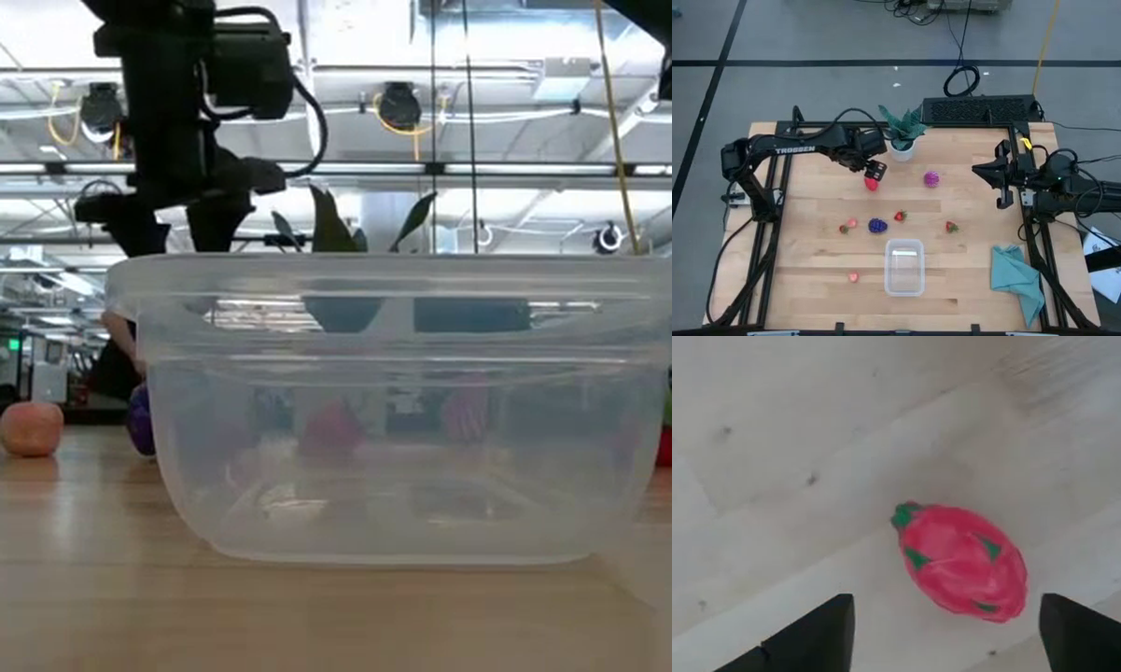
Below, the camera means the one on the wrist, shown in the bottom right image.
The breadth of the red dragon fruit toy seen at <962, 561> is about 2.4 inches.
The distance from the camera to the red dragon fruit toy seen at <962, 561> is 7.1 inches.
